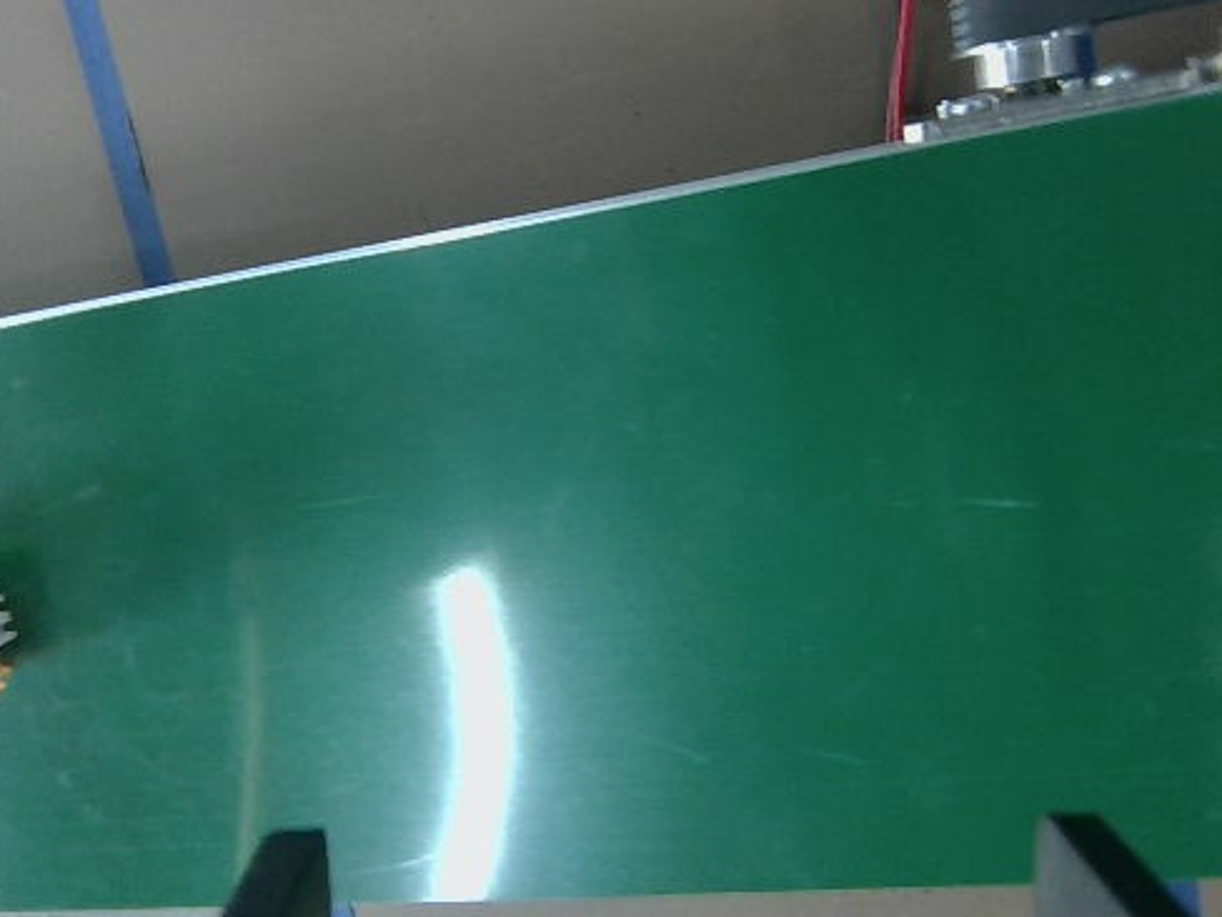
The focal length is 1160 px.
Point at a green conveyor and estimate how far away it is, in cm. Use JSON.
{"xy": [810, 527], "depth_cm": 23.0}
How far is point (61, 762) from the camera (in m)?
0.289
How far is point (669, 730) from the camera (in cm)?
24.6
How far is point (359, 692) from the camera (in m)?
0.264
